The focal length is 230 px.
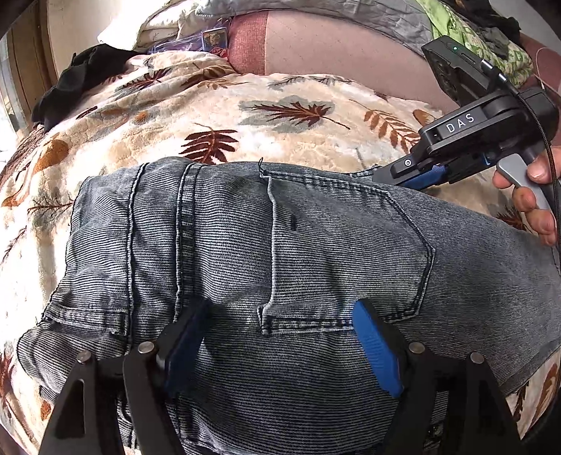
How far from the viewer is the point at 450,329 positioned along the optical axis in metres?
0.114

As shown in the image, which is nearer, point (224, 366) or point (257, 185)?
point (224, 366)

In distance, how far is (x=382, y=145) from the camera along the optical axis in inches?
10.71

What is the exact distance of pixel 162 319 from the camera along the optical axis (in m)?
0.095

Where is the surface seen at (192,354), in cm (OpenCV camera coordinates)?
(-3.5, 5.0, 7.7)

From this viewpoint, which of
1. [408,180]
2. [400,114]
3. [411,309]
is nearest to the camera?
[411,309]

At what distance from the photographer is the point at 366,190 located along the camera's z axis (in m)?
0.163

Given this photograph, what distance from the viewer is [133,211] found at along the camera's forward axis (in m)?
0.114

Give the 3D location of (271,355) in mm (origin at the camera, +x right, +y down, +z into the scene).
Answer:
(-4, 59, 95)

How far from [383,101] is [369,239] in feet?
1.259

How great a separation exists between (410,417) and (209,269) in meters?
0.104

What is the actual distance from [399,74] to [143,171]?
61.7cm

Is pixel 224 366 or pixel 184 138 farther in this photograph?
pixel 184 138

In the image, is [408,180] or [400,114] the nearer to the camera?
[408,180]

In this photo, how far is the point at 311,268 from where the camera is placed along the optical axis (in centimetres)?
11.6

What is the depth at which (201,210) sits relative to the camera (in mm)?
119

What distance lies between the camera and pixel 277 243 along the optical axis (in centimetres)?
11.7

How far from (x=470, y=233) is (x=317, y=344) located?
181mm

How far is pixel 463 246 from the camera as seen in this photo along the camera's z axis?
154 millimetres

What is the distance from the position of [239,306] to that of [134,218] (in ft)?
0.255

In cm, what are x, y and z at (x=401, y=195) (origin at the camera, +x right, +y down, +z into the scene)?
(9.8, -2.7, 16.8)

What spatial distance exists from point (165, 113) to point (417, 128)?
0.408 meters

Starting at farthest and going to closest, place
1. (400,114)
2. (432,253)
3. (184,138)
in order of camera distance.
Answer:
(400,114)
(184,138)
(432,253)
